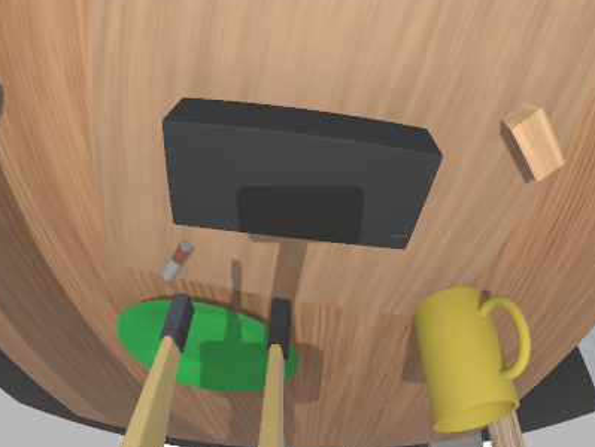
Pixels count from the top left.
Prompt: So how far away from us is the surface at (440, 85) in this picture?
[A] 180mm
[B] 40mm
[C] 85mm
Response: [A]

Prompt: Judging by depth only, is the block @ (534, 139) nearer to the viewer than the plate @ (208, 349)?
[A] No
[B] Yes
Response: [B]

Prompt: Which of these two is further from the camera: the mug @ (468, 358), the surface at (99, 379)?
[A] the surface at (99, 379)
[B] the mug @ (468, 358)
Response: [A]

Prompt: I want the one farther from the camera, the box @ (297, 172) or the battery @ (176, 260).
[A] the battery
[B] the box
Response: [A]

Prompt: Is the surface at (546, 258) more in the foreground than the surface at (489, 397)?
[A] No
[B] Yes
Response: [A]

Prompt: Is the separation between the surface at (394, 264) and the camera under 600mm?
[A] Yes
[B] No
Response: [A]

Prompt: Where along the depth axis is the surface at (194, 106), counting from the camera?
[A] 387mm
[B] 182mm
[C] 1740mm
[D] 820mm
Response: [B]

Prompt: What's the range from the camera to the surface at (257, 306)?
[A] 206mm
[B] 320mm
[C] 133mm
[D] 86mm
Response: [B]

